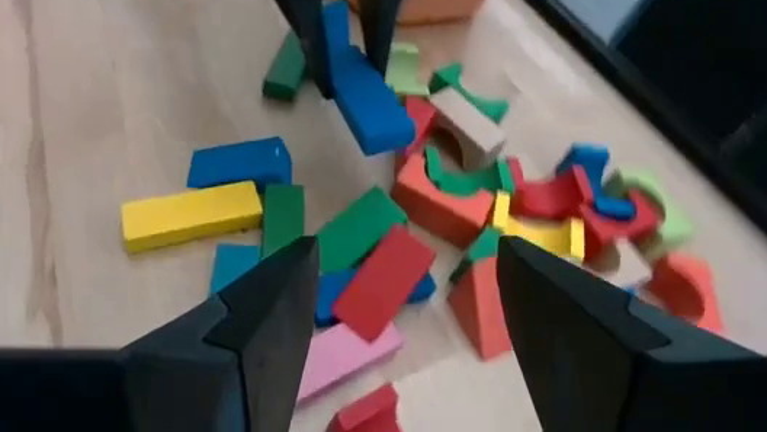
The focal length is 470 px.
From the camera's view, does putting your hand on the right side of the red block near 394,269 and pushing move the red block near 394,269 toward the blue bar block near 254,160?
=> yes
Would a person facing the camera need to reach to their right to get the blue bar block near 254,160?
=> yes
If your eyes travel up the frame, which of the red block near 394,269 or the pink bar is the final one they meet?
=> the red block
